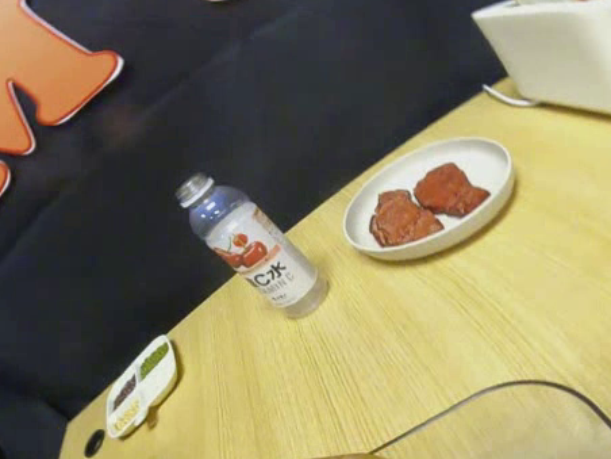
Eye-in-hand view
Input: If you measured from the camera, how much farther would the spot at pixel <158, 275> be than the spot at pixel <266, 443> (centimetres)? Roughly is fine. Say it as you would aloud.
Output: thirty-seven centimetres
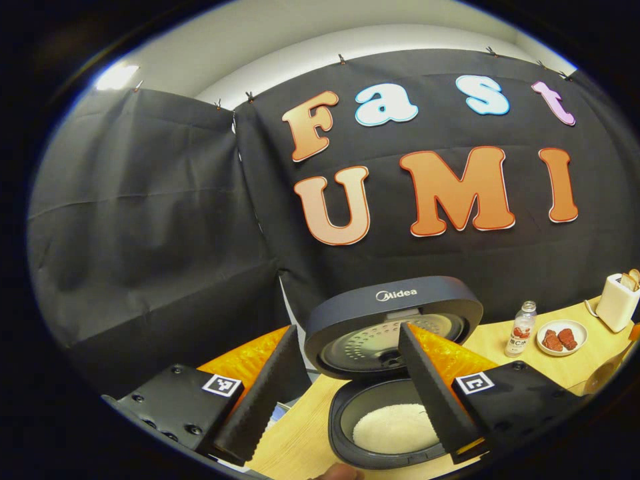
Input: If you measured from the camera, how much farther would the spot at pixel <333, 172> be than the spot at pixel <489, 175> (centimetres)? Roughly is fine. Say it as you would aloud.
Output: thirty-one centimetres
